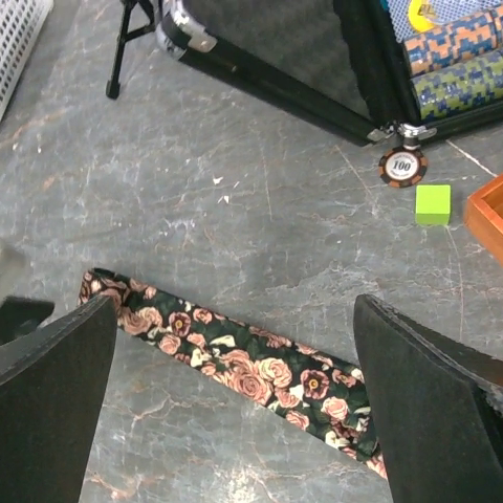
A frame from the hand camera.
- Using camera axes x right, y up, z backward, what displacement in mm would take the gripper's fingertips to the chip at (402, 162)?
= 145, 95, -245
